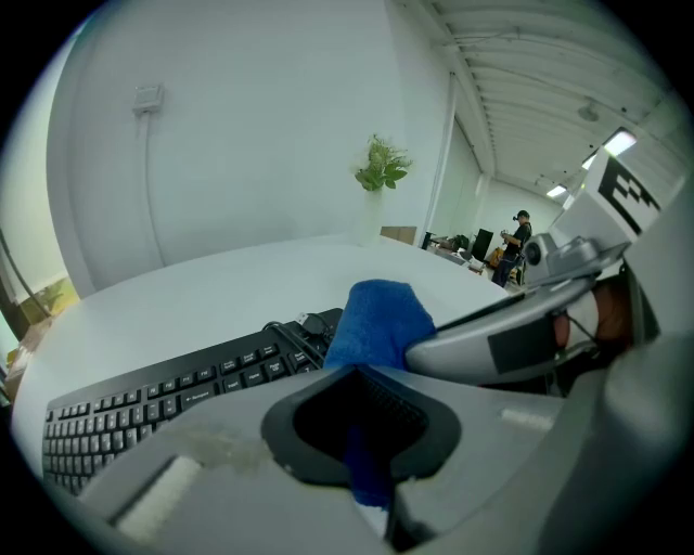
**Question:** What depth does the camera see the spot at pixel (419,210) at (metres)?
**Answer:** 1.323m.

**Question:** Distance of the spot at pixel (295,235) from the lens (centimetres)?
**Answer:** 66.6cm.

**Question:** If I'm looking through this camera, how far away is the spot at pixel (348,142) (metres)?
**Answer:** 0.618m.

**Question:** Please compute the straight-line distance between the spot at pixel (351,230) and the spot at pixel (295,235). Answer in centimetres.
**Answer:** 33.4cm.

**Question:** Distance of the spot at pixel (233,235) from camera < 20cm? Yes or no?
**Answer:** No.

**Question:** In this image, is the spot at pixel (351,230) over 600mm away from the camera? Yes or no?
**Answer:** Yes.

